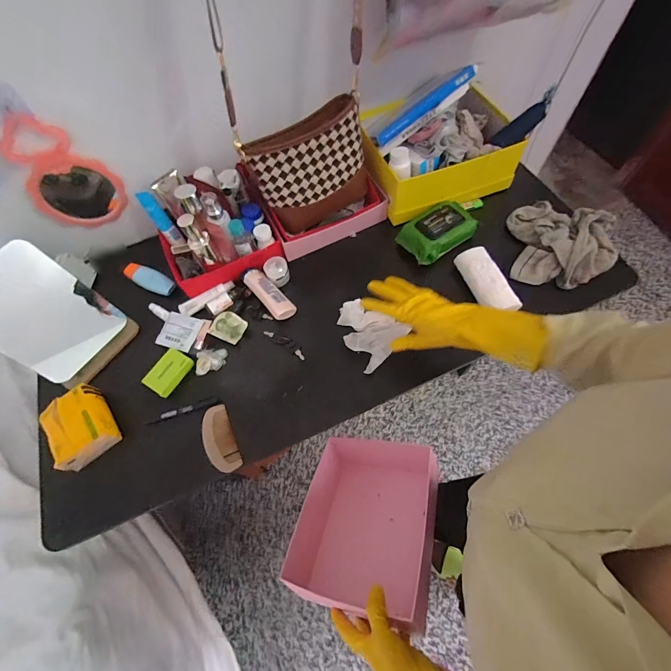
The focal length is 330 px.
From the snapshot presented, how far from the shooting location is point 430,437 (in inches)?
49.44

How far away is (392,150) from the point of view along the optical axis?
67.7cm

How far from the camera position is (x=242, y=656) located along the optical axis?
3.371ft

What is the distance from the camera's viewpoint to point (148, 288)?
728 mm

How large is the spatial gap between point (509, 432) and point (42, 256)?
1422 millimetres

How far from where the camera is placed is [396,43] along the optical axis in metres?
0.576

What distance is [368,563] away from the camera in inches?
22.21

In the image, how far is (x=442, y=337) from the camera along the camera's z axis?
0.506 metres

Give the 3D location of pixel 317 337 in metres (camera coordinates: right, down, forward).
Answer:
(-0.035, 0.004, 0.660)

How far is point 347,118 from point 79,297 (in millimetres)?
601

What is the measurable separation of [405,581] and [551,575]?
411mm

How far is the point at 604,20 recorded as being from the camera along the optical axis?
0.951 metres

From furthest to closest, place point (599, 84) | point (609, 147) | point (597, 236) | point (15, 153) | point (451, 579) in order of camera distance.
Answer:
1. point (609, 147)
2. point (599, 84)
3. point (451, 579)
4. point (597, 236)
5. point (15, 153)

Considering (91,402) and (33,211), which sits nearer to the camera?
(91,402)

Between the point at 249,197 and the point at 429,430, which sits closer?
the point at 249,197

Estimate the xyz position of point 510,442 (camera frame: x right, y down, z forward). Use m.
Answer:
(0.640, 0.391, 1.221)

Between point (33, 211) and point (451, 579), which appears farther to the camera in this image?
point (451, 579)

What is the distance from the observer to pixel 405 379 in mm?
620

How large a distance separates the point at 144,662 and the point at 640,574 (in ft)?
2.942

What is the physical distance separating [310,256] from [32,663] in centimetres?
89.4

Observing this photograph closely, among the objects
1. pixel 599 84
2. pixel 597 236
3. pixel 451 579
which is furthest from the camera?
pixel 599 84

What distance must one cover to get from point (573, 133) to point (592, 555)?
220.0cm

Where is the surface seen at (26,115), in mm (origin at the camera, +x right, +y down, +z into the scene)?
(-496, -354, 538)
